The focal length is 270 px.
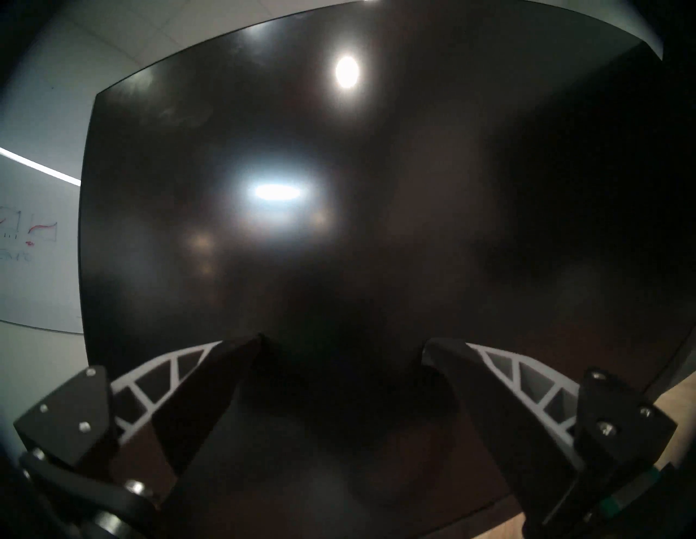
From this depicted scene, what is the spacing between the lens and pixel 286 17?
0.586 feet

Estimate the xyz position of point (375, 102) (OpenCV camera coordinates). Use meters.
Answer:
(0.017, -0.096, 0.147)

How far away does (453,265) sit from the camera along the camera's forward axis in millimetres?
118

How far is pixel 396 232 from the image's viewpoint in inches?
4.85

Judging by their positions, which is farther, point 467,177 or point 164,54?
point 164,54

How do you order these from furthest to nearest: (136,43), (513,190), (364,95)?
1. (136,43)
2. (364,95)
3. (513,190)

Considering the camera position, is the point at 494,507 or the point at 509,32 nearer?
the point at 494,507

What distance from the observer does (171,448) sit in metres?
0.06

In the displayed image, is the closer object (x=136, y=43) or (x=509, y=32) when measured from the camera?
(x=509, y=32)

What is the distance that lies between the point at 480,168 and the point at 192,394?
0.16 meters

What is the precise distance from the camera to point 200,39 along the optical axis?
4.684 ft

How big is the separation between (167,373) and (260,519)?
0.09m

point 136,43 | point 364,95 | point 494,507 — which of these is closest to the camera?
point 494,507

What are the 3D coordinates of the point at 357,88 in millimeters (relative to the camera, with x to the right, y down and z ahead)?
(7, -108, 151)

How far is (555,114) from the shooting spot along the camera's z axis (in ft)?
0.47

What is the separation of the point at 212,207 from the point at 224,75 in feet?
0.34

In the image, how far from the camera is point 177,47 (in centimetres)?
143.3

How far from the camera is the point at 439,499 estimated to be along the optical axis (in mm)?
97

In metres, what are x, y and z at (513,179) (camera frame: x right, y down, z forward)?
(0.088, -0.046, 0.130)

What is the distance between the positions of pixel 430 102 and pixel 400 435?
173mm

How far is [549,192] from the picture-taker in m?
0.13

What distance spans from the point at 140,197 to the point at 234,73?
0.10m

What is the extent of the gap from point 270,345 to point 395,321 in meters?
0.06
